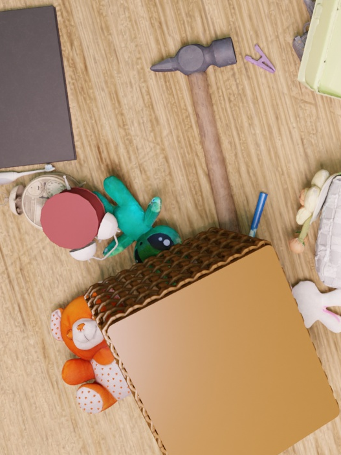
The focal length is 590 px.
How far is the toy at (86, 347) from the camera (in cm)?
90.2
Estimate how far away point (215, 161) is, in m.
0.88
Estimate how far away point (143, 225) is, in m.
0.86
